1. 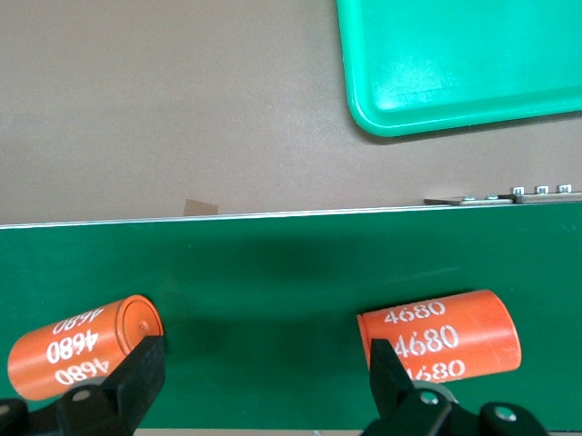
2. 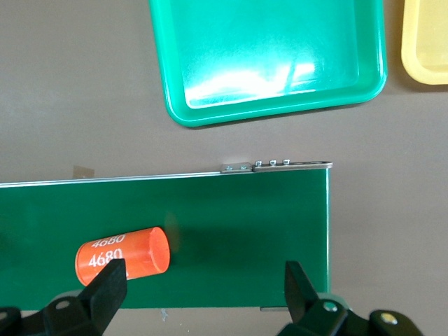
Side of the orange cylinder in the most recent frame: left.
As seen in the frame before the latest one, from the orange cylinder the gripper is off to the left.
